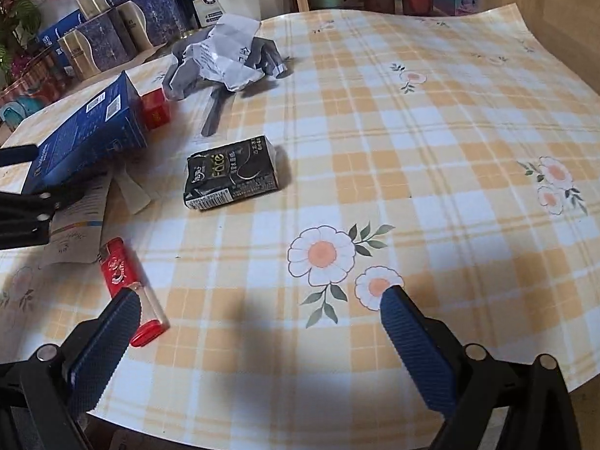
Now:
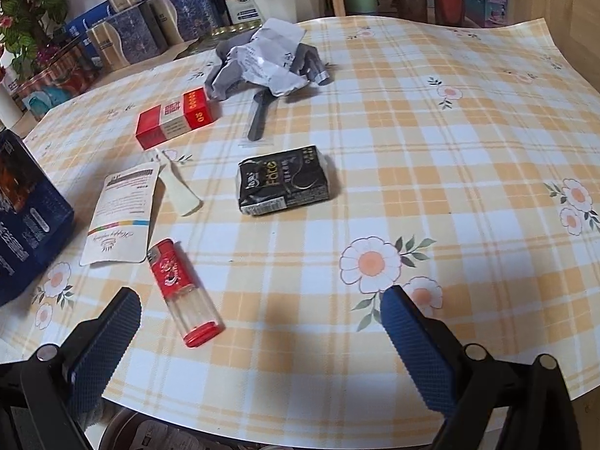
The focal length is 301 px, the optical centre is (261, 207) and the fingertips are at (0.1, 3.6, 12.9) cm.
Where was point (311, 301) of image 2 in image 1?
[257, 296]
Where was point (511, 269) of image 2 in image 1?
[483, 254]
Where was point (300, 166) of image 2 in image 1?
[248, 156]
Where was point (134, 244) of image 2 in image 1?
[87, 245]
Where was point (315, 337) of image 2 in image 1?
[261, 334]
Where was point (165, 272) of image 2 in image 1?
[113, 271]
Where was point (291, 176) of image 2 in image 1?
[237, 167]
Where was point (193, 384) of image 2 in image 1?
[139, 385]
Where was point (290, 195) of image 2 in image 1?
[235, 186]
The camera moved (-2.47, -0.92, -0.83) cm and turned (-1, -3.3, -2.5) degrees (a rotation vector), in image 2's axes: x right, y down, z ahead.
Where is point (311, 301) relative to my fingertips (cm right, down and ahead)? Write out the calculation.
Same point in image 1: (257, 296)
Lens distortion: too large to triangulate
Depth by eye ≈ 16.9 cm
Right of the camera ≈ 2.9 cm
Down from the camera ≈ 5.5 cm
Offset = (right, down, depth) - fingertips = (2.9, 5.5, 16.9) - (0.1, 3.6, 12.9) = (2.8, 1.9, 4.0) cm
Between the fingers? no
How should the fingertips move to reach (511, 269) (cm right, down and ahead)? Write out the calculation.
Same point in image 1: (483, 254)
Lens distortion: too large to triangulate
Depth by eye ≈ 14.0 cm
Right of the camera ≈ 16.1 cm
Down from the camera ≈ 4.0 cm
Offset = (right, down, depth) - fingertips = (16.1, 4.0, 14.0) - (0.1, 3.6, 12.9) = (16.0, 0.4, 1.1) cm
Between the fingers? no
